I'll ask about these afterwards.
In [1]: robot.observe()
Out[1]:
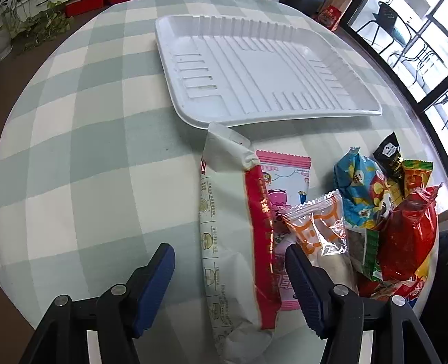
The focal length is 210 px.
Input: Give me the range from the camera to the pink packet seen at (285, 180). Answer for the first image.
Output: About 0.152 metres.
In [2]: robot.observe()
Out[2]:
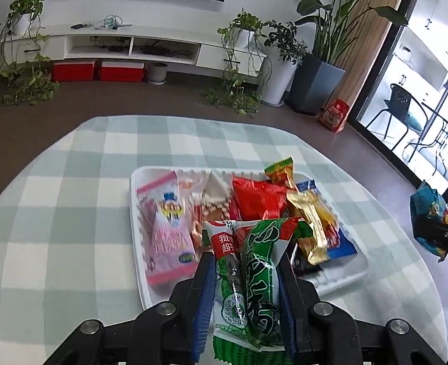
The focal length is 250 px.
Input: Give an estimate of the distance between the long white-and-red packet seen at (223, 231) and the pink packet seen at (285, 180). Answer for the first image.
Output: Roughly 0.059 metres in a straight line.
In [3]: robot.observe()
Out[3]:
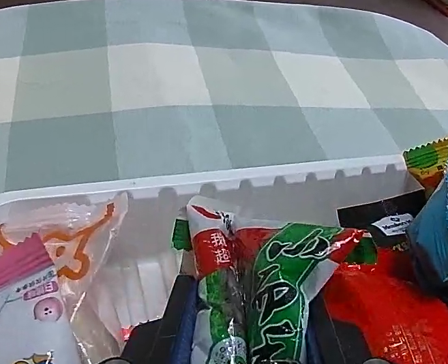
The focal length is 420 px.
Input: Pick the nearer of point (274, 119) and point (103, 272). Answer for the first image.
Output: Point (103, 272) is closer.
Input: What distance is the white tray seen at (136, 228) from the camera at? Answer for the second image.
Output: Roughly 0.244 metres.
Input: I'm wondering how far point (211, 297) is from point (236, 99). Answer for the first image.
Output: It's about 0.184 metres.
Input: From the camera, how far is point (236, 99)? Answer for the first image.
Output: The depth is 0.210 metres.
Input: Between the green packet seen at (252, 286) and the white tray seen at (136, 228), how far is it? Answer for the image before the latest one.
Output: They're about 0.173 metres apart.
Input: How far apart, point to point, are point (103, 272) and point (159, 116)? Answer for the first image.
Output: I get 0.142 metres.
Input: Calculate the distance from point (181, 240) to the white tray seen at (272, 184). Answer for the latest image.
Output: Just about 0.046 metres.
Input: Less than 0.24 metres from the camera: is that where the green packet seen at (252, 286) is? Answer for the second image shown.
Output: Yes
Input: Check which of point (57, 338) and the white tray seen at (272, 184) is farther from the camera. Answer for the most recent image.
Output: My answer is the white tray seen at (272, 184).
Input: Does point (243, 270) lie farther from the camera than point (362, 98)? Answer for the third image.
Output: No
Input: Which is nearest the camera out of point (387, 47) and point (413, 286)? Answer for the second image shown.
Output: I'd say point (413, 286).
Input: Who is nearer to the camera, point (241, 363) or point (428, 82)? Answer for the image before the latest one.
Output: point (241, 363)
